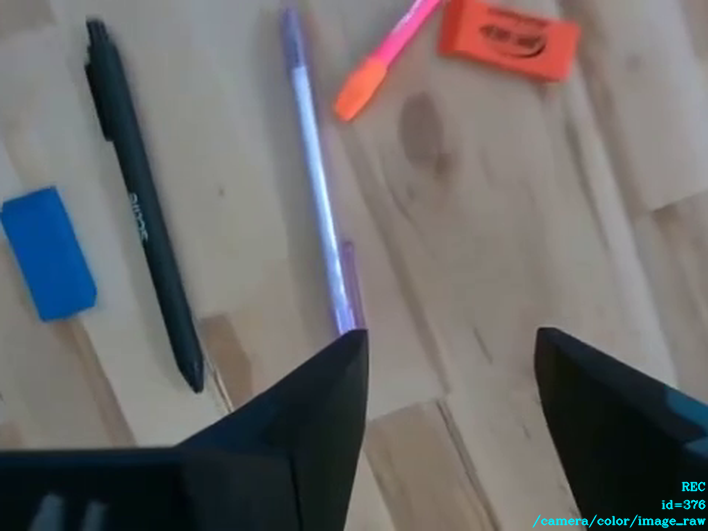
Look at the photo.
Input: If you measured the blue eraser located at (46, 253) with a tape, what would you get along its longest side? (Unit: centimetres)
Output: 5.0
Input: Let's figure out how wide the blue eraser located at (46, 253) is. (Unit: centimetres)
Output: 2.4
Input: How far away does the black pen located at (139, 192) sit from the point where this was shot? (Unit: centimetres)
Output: 18.2
